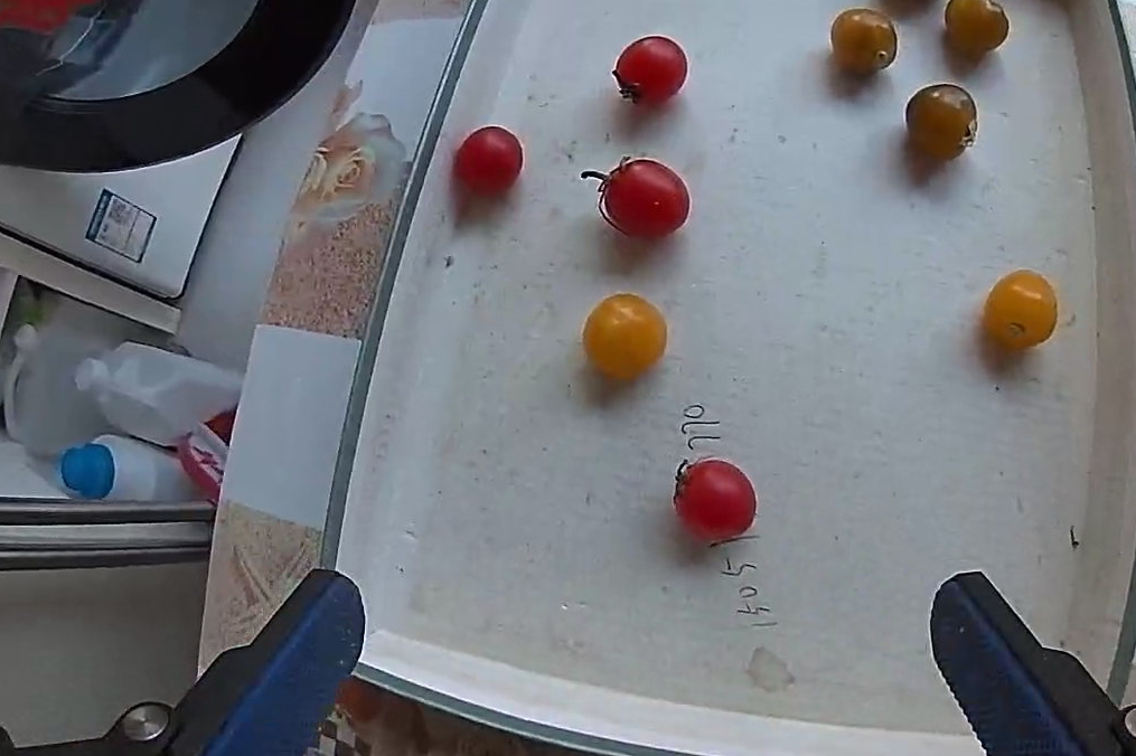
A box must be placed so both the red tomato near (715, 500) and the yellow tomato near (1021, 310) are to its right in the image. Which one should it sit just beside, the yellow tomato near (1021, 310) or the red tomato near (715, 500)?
The red tomato.

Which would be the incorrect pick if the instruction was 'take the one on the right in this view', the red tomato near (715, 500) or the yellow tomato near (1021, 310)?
The red tomato.

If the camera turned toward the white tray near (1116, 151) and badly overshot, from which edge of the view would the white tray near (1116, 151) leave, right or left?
Left.

